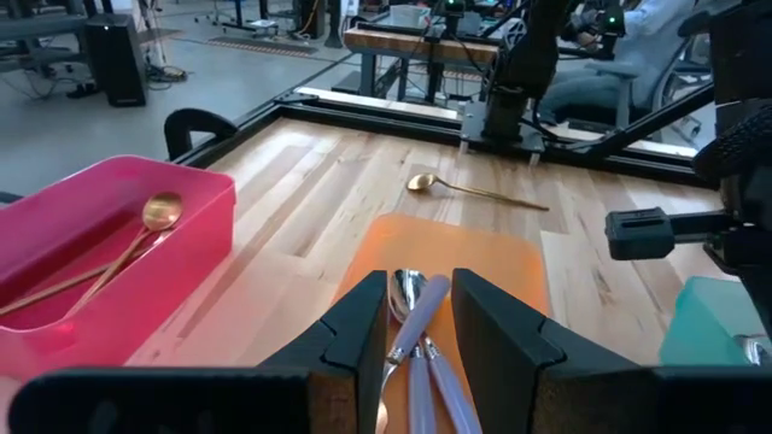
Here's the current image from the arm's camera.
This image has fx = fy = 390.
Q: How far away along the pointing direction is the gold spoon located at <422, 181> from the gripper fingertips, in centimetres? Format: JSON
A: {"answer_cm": 39}
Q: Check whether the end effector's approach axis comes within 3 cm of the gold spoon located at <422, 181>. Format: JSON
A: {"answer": false}
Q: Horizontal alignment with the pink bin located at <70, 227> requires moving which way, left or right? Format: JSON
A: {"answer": "left"}
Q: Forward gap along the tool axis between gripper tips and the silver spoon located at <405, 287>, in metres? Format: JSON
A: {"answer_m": 0.17}
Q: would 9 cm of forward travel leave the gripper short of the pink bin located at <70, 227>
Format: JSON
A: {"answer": true}
